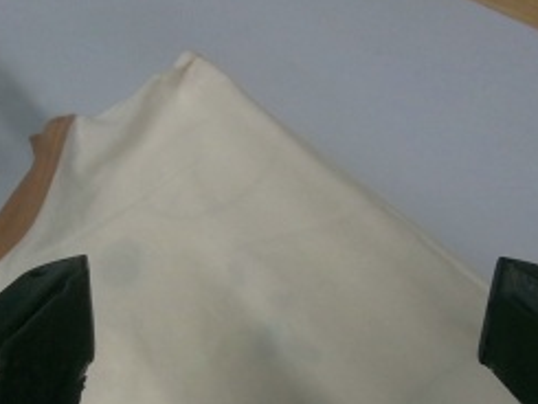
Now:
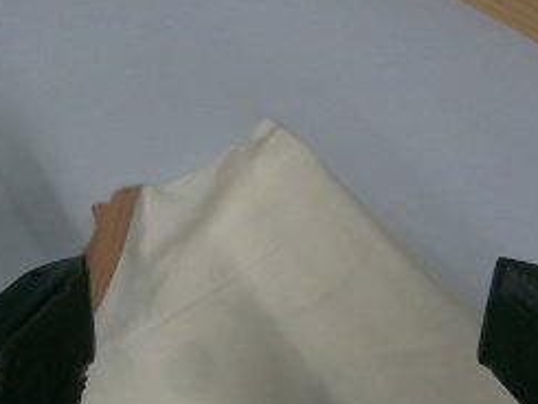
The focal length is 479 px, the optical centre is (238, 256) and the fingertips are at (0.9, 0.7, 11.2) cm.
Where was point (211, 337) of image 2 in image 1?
[140, 234]
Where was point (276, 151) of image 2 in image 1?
[197, 80]
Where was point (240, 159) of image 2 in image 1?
[164, 87]
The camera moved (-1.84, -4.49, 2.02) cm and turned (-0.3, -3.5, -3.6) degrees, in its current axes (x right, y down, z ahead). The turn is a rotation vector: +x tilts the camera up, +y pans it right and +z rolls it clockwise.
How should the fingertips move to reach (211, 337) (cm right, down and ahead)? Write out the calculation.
Match in image 1: (140, 234)
Lens distortion: small
With the camera's turn undone = (140, 234) rotated by (0.3, 3.5, 3.6) degrees = (172, 227)
Parallax in y = 227 − 337 = -110 px
Pixels from centre = 227 − 256 = -29 px
Depth = (focal length × move down − pixels from centre × move ahead) / parallax = (479 × (-4.49) − (-29) × 2.02) / (-110) = (-2150.71 − (-58.58)) / (-110) = -2092.13 / (-110) = 19.0 cm
Right of the camera = (x − centre x) × depth / focal length = (211 − 238) × 19.0 / 479 = -1.1 cm
Down from the camera = (y − centre y) × depth / focal length = (337 − 256) × 19.0 / 479 = 3.2 cm
Offset = (right, down, depth) − fingertips = (-1.1, 3.2, 19.0) − (0.9, 0.7, 11.2) = (-2.0, 2.5, 7.8) cm
Is that point where the fingertips would close? no
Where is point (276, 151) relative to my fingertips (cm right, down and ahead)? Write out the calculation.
Match in image 1: (197, 80)
Lens distortion: small
With the camera's turn undone = (197, 80) rotated by (0.3, 3.5, 3.6) degrees = (237, 76)
Parallax in y = 76 − 151 = -75 px
Pixels from centre = 76 − 256 = -180 px
Depth = (focal length × move down − pixels from centre × move ahead) / parallax = (479 × (-4.49) − (-180) × 2.02) / (-75) = (-2150.71 − (-363.6)) / (-75) = -1787.11 / (-75) = 23.8 cm
Right of the camera = (x − centre x) × depth / focal length = (276 − 238) × 23.8 / 479 = 1.9 cm
Down from the camera = (y − centre y) × depth / focal length = (151 − 256) × 23.8 / 479 = -5.2 cm
Offset = (right, down, depth) − fingertips = (1.9, -5.2, 23.8) − (0.9, 0.7, 11.2) = (1.0, -5.9, 12.6) cm
Is that point where the fingertips would close? no
